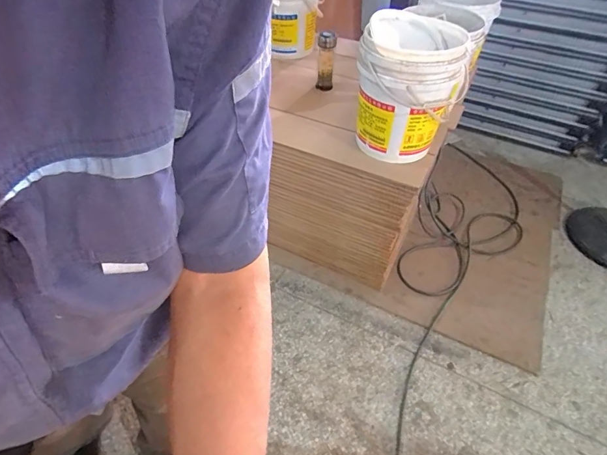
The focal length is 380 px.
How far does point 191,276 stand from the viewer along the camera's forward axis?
0.296 metres

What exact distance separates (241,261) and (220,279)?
0.83 inches

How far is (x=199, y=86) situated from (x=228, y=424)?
224mm

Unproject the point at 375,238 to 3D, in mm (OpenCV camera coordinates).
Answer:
(253, 38, 1368)

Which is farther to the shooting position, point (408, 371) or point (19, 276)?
point (408, 371)

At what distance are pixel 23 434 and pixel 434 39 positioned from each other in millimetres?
1198

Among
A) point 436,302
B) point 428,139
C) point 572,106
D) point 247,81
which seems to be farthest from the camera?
point 572,106

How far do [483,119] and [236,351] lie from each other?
2562mm

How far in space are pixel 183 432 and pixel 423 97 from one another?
94.2 centimetres

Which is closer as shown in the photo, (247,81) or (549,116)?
(247,81)

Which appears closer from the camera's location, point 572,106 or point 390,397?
point 390,397

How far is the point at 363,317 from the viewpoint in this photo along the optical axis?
147.6 centimetres

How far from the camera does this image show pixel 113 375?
0.338 m

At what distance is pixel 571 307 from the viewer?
61.42 inches

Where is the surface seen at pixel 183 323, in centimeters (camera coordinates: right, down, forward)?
(-9.3, 7.4, 29.6)

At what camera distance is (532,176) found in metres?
2.095

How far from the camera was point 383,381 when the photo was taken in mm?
1308

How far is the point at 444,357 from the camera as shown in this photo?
1.376 meters

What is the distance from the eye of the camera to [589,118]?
207.6 centimetres

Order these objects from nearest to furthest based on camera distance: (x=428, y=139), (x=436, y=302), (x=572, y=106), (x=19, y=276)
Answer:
(x=19, y=276), (x=428, y=139), (x=436, y=302), (x=572, y=106)

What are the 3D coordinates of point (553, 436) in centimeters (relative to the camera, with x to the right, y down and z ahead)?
(75.6, 63.2, 121.0)

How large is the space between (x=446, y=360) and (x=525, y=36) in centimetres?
179.8

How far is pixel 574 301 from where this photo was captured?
62.73 inches
